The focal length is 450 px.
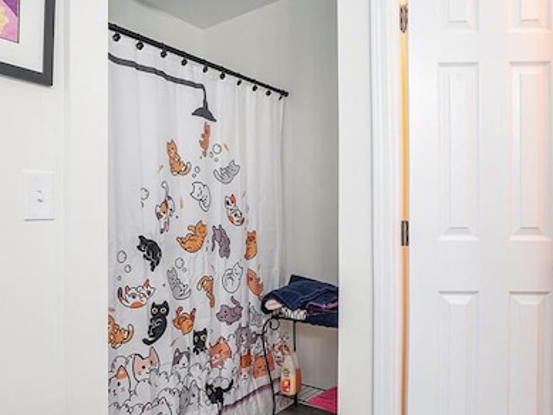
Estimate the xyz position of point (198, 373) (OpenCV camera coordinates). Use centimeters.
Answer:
(-36, 77, 205)

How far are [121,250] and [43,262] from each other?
0.60 m

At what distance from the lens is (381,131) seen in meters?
1.51

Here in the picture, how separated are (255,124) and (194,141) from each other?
49 centimetres

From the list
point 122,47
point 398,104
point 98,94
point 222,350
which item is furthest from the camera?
point 222,350

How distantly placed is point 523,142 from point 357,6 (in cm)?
72

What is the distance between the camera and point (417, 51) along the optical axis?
1.56 metres

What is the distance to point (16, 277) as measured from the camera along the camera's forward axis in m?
1.12

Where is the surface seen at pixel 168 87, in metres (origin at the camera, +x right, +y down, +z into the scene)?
(-0.47, -0.52, 2.01)

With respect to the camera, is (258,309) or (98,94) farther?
(258,309)

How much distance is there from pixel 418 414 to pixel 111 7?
261 centimetres

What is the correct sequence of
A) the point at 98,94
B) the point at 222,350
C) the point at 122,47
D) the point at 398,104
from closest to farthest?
the point at 98,94, the point at 398,104, the point at 122,47, the point at 222,350

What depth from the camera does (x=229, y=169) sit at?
2316 mm

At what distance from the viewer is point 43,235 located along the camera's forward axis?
118 centimetres

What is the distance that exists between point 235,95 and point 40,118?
1.31 metres

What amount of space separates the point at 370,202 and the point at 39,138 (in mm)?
1006

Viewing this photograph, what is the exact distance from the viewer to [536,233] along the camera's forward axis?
4.89 feet

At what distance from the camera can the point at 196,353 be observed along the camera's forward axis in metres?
2.06

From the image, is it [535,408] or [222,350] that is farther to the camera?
[222,350]

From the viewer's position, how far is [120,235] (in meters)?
1.78

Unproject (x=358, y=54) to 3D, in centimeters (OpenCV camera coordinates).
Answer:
(28, -52, 158)

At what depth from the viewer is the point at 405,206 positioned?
1576 mm

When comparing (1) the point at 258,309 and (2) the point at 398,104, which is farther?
(1) the point at 258,309
